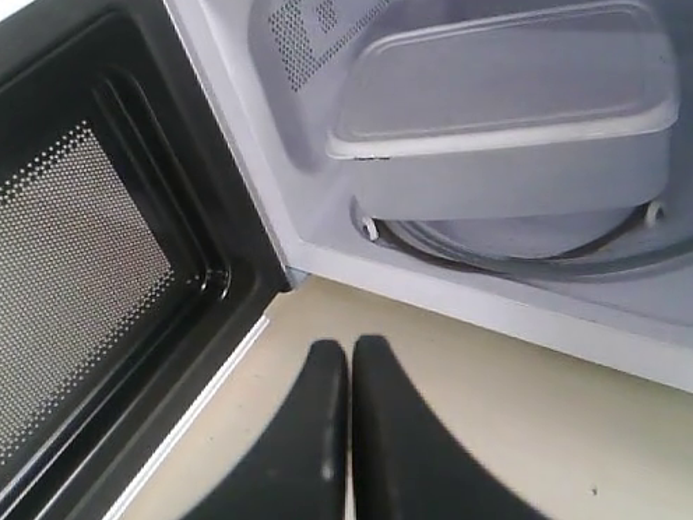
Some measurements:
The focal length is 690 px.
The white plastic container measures 19 cm across.
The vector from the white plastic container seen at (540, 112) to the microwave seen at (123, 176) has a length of 22 cm.
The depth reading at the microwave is 36 cm.
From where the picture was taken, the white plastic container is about 37 cm away.
